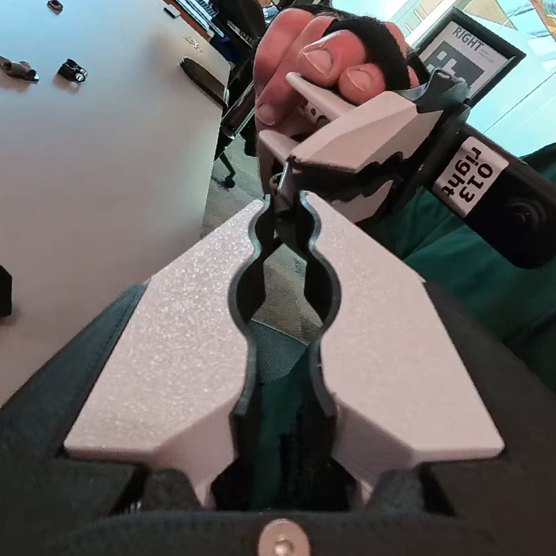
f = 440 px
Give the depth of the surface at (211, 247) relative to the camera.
Depth: 10.7 centimeters.
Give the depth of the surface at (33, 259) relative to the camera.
Depth: 18.1 centimeters.
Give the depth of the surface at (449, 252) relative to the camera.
Depth: 35.6 centimeters.
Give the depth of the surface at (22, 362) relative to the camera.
Depth: 15.3 centimeters.
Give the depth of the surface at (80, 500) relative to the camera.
Depth: 6.0 centimeters.
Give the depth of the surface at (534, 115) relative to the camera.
Depth: 318.0 centimeters.
